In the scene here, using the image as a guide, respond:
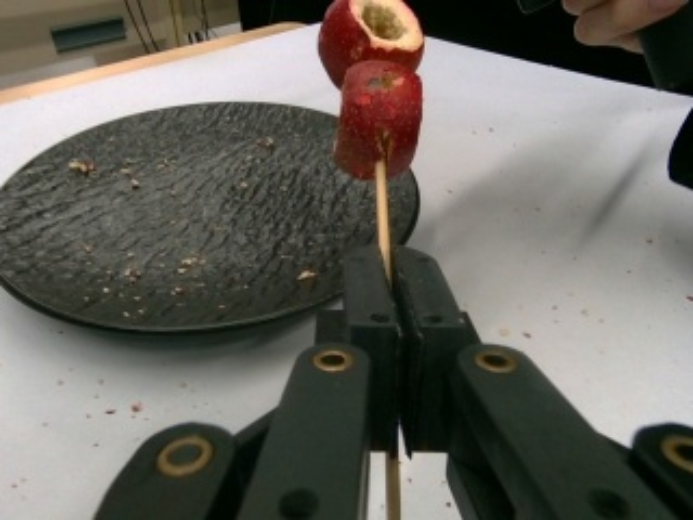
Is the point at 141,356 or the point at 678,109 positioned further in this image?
the point at 678,109

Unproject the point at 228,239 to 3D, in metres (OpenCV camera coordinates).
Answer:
(-0.057, -0.010, 0.226)

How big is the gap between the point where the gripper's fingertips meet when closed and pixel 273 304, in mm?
75

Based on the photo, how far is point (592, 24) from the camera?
0.203m

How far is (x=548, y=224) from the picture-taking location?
265mm

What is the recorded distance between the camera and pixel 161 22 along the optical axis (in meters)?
1.479

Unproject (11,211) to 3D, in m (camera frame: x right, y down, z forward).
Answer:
(-0.157, -0.023, 0.216)

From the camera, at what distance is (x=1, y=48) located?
4.203ft

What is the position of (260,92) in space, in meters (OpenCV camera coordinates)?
(-0.073, -0.143, 0.399)

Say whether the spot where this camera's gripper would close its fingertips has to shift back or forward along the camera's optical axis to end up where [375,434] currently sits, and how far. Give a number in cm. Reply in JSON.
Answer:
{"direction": "back", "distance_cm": 3.5}

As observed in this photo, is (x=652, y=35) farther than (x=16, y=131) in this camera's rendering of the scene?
No

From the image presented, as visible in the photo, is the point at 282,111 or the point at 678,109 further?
the point at 678,109

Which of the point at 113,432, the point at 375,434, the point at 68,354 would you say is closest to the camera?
the point at 375,434

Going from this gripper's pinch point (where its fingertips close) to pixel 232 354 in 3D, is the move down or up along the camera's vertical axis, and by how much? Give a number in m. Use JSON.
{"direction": "down", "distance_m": 0.030}

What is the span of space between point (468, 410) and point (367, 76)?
0.072 m

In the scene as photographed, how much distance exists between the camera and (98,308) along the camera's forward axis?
0.564 ft

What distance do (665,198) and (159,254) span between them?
0.295 metres

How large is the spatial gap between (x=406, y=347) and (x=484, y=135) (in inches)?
12.04

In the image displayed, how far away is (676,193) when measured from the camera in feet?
0.967

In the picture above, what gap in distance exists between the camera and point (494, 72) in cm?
46.0

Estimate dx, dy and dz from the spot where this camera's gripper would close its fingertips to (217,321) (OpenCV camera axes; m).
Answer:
(-0.054, 0.015, 0.055)

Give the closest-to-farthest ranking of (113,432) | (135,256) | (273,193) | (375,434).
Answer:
1. (375,434)
2. (113,432)
3. (135,256)
4. (273,193)

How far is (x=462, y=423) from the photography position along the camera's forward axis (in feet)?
0.232

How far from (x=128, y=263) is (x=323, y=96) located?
250 mm

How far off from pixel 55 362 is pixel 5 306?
0.045 metres

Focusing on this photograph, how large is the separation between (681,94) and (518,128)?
0.622 feet

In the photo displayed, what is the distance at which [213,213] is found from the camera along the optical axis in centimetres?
24.3
